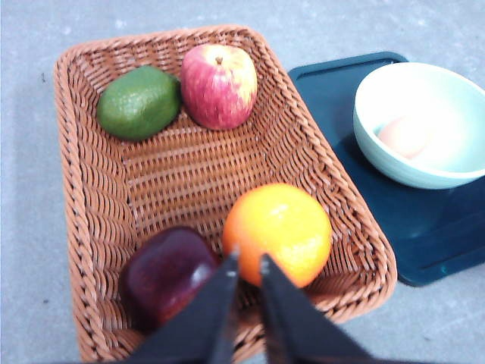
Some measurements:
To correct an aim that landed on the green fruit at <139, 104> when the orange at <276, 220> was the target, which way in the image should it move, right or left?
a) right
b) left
a) right
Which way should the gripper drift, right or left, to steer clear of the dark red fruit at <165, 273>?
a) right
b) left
a) right
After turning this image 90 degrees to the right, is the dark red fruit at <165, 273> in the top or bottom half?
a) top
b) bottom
a) top
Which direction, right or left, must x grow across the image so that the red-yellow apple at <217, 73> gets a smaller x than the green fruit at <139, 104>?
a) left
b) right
a) left
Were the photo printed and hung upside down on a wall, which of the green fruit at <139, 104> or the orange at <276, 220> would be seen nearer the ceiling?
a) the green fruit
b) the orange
b) the orange
